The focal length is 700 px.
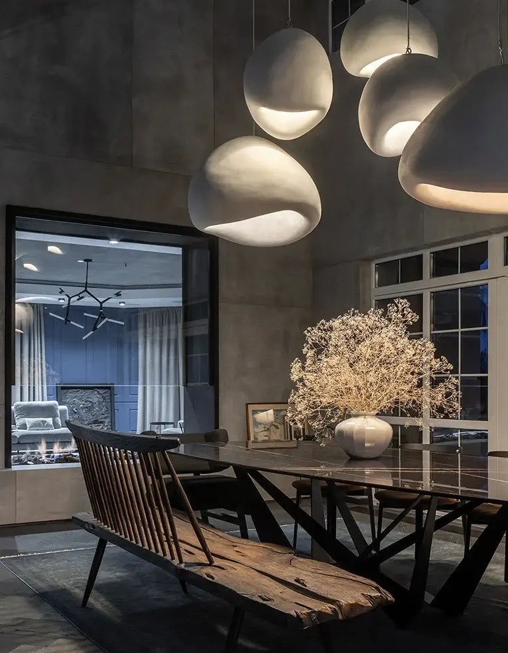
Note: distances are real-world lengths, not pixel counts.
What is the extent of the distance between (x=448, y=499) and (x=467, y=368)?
7.37 ft

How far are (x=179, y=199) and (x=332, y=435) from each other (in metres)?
2.83

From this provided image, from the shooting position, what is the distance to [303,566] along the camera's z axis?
2631 mm

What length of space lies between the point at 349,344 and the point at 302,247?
4416 mm

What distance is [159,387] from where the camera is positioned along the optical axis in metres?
7.08

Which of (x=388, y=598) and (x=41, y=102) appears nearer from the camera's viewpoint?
(x=388, y=598)

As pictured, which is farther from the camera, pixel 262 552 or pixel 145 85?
pixel 145 85

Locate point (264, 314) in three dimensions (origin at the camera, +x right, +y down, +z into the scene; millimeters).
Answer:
(113, -135, 7683)

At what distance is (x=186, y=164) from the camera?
727cm

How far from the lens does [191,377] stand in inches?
286

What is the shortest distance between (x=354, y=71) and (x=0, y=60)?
14.0 feet

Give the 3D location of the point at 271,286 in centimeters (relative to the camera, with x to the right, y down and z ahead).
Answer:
(19, -44, 775)

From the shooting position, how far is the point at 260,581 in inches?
95.1

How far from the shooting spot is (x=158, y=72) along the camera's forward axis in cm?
717

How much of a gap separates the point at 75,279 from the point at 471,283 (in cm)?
362

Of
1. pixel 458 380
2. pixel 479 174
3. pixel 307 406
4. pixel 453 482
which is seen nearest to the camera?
pixel 479 174

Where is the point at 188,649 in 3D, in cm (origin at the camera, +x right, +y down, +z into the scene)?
(-27, 135, 294)

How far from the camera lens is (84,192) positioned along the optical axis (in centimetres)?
664

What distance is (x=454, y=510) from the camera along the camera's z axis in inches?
140

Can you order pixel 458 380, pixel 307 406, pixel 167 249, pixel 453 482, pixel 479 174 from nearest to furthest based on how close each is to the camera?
pixel 479 174 < pixel 453 482 < pixel 307 406 < pixel 458 380 < pixel 167 249

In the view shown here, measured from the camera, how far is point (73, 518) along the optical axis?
12.5 feet

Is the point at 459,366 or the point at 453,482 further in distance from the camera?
the point at 459,366

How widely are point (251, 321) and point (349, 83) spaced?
2.72m
